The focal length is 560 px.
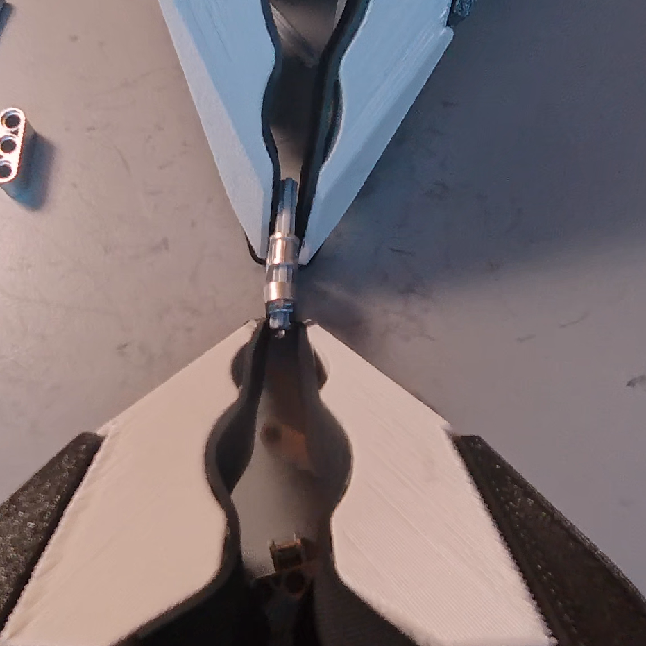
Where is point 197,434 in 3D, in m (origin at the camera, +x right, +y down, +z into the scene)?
(-0.022, 0.020, 0.094)

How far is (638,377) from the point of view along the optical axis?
16.1cm

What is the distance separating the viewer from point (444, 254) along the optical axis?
0.553ft

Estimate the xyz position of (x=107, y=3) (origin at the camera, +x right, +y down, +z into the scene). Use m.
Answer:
(-0.070, -0.100, 0.188)

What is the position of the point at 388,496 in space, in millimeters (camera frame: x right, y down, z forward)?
(10, 27, 83)

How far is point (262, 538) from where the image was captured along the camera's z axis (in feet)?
0.453

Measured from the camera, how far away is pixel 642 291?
6.68 inches

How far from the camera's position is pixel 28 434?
141 millimetres

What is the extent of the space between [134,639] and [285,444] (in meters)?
0.088

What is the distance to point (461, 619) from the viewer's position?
65 millimetres

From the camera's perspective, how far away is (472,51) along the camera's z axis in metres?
0.193

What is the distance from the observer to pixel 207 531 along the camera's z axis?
0.074m

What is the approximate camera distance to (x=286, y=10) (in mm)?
192
